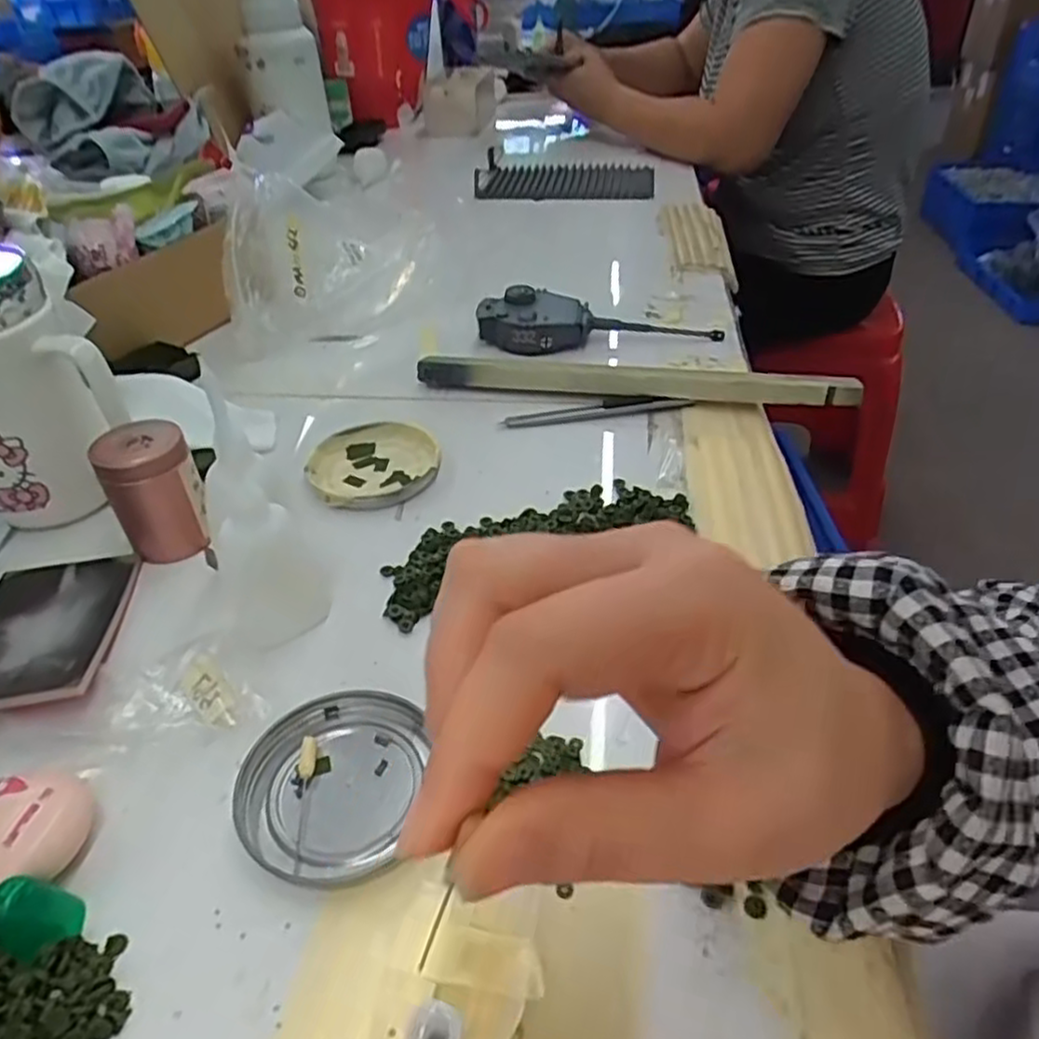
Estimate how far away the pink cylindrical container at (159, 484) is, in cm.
39.2
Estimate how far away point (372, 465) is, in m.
0.450
